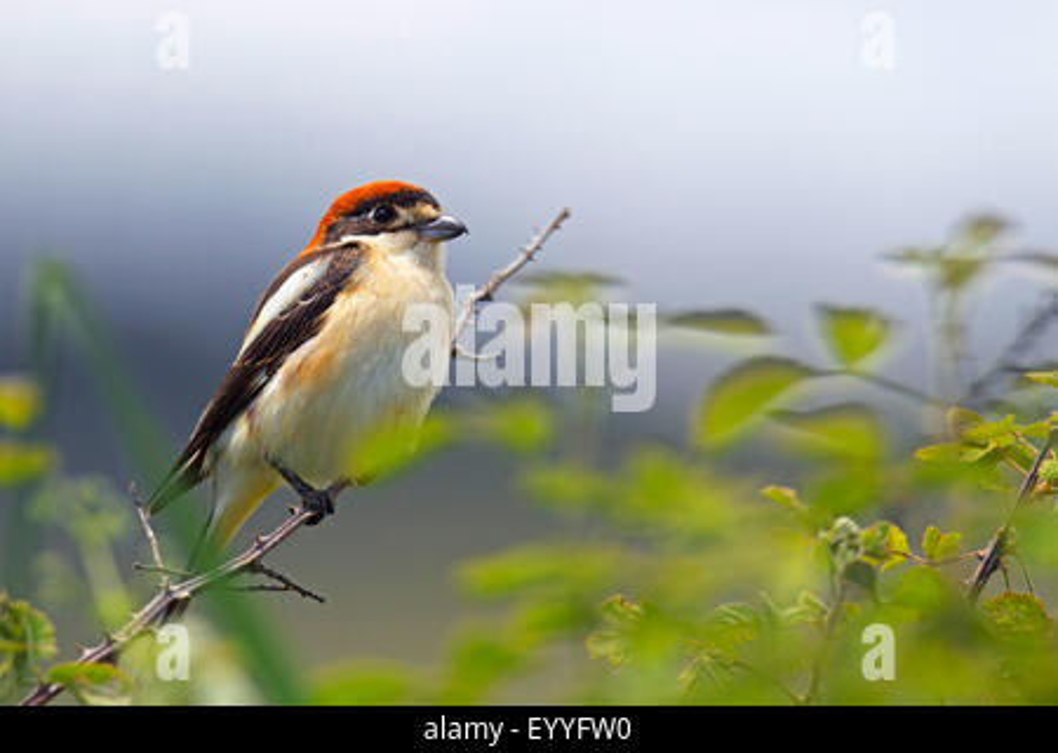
1. Has the bird got more than 39 centimeters of space between it and the camera? (Y/N)
Y
2. Has the spot at pixel 866,474 got more than 22 centimeters of space between it and the camera? (Y/N)
Y
3. Has the spot at pixel 318,408 got more than 30 centimeters of space between it and the camera? (Y/N)
Y
4. Has the spot at pixel 403,391 got more than 40 centimeters of space between it and the camera? (Y/N)
Y
5. Has the spot at pixel 744,549 got more than 50 centimeters of space between it and the camera? (Y/N)
N
